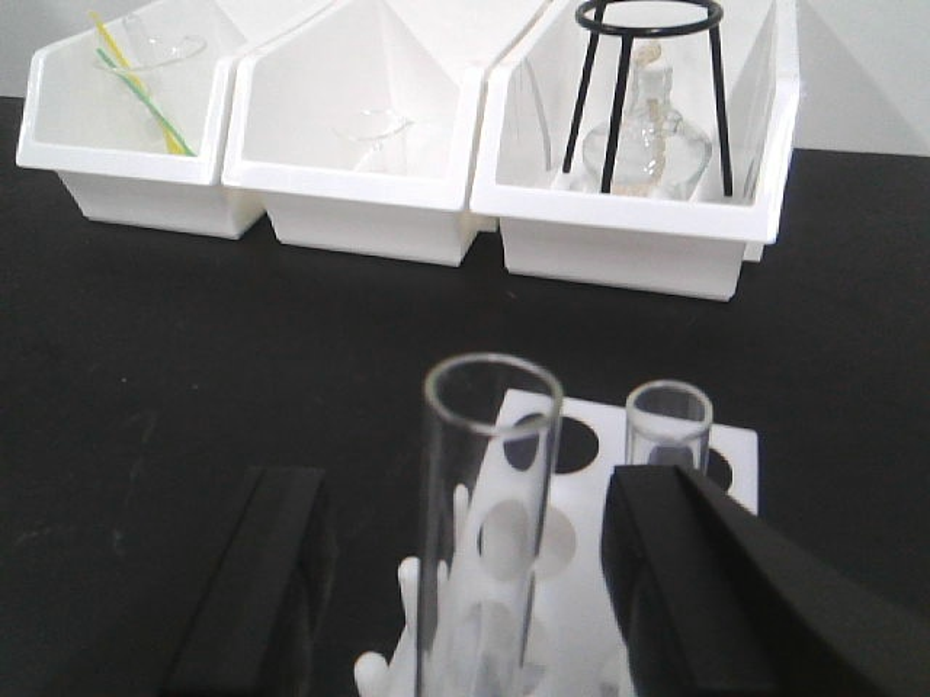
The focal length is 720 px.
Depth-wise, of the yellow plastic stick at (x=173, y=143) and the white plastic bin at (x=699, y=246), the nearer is the white plastic bin.
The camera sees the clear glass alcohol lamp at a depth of 437mm.
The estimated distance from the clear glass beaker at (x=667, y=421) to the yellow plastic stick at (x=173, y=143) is 496mm.
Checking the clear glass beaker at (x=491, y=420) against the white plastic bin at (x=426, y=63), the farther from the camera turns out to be the white plastic bin.
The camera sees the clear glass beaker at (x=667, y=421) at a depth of 140mm.
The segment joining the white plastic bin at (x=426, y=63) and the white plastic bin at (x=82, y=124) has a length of 257mm.
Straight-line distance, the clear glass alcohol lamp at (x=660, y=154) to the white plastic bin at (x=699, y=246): 87mm.
